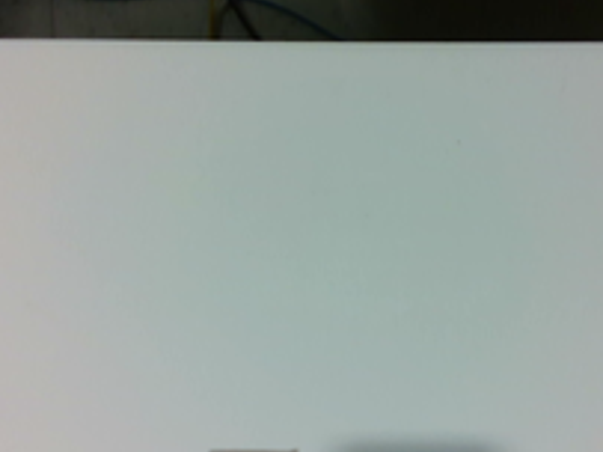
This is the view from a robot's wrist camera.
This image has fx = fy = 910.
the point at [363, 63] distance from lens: 36.7 cm.
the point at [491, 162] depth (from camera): 36.5 cm.
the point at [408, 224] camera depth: 36.8 cm.
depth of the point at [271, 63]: 36.8 cm.
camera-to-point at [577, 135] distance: 36.4 cm.
